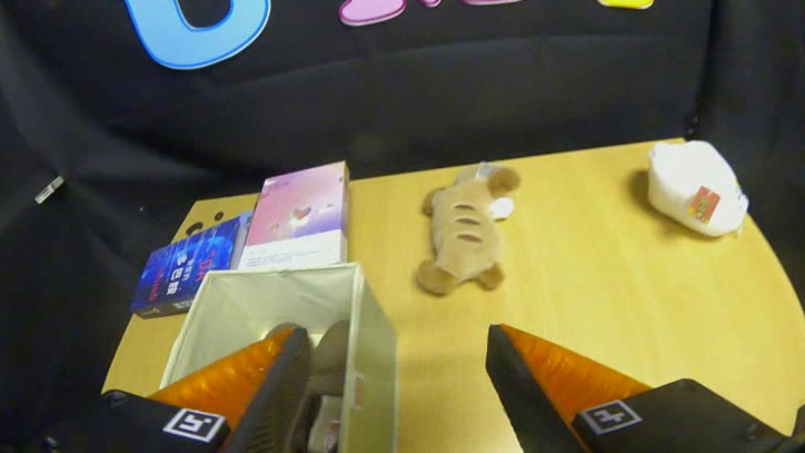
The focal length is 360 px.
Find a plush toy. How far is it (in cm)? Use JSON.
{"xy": [466, 230], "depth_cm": 48.8}
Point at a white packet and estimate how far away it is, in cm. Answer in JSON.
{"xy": [693, 188], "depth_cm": 39.9}
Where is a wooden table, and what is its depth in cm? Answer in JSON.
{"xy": [624, 311], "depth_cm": 39.1}
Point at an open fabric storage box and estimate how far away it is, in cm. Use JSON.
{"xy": [374, 355], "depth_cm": 32.1}
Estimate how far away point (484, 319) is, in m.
0.44
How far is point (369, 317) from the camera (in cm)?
33.7
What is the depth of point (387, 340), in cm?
39.3
